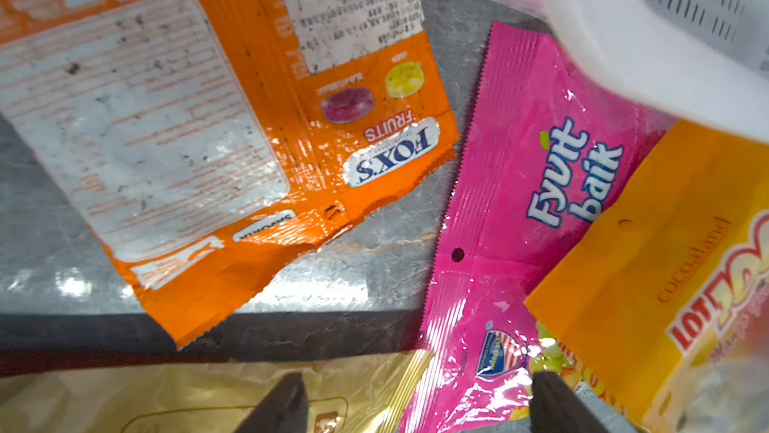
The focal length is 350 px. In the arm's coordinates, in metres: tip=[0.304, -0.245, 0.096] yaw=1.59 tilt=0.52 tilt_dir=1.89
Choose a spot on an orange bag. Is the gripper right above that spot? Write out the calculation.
Orange bag: at (196, 49)
Where the gripper would land: (331, 260)
Gap right in the image ≈ -0.039 m
Gap up in the image ≈ 0.084 m
Image right, in the arm's axes = (cos(yaw), sin(yaw)) = (cos(1.59), sin(1.59)) = (-0.019, 1.000)
Image up, in the arm's axes = (-sin(yaw), cos(yaw)) = (-1.000, -0.019)
Move = gap right × image right + gap up × image up = -0.039 × (-0.019, 1.000) + 0.084 × (-1.000, -0.019) = (-0.083, -0.041) m
Target = tip + move = (0.304, -0.245) + (-0.083, -0.041) = (0.221, -0.286) m
Distance to move = √((-0.083)² + (-0.041)²) = 0.093 m
Lined up (within 0.02 m)? 0.093 ≥ 0.02, so no
